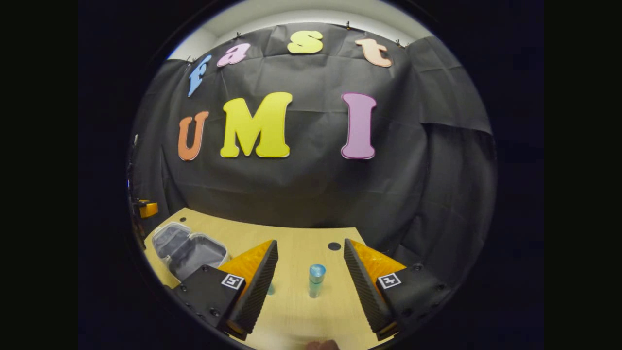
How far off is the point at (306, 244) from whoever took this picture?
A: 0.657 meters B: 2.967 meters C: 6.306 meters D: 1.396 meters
A: 0.657 meters
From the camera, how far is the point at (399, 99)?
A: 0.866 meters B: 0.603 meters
B: 0.603 meters
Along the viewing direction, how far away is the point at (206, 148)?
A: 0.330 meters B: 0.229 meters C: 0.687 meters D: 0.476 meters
C: 0.687 meters
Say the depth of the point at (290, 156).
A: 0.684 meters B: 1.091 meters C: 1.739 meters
A: 0.684 meters
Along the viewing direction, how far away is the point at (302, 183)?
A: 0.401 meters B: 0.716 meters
B: 0.716 meters
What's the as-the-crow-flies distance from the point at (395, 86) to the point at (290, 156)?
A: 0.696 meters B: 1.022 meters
A: 0.696 meters
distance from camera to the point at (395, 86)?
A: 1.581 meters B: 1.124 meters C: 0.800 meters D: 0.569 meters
D: 0.569 meters
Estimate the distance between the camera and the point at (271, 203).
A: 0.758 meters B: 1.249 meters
A: 0.758 meters
